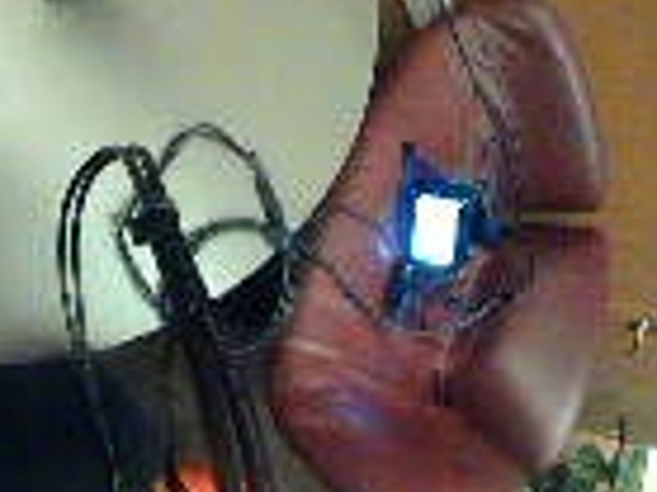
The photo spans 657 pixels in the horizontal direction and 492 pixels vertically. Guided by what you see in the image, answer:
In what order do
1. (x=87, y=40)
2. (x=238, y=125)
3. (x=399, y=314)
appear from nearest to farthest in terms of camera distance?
(x=87, y=40), (x=238, y=125), (x=399, y=314)

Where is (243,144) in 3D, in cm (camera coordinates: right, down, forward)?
(-8.7, -10.7, 35.6)

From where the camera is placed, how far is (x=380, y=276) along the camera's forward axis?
1.672 feet

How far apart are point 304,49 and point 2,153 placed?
0.348 meters

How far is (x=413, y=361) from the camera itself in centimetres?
57.3

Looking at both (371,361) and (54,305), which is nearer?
(54,305)

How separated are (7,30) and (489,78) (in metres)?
0.751

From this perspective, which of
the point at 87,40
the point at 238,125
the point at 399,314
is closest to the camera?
the point at 87,40

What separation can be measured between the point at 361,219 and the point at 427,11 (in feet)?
1.852

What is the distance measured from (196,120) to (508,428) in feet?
2.137

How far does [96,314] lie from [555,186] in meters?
0.908

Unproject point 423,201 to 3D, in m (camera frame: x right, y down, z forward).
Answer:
(0.145, -0.067, 0.540)

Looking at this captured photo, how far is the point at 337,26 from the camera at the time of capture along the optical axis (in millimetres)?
437

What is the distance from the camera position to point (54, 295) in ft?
0.785

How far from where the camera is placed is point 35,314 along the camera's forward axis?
22.8cm

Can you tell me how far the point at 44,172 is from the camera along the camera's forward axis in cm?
22.5

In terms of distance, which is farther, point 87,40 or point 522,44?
point 522,44

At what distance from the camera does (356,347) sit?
466 mm

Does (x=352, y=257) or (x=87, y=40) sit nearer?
(x=87, y=40)

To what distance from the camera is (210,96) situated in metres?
0.325

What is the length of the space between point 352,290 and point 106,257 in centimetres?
30.2

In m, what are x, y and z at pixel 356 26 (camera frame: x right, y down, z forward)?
(0.050, -0.312, 0.461)

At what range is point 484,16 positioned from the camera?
57.5 centimetres
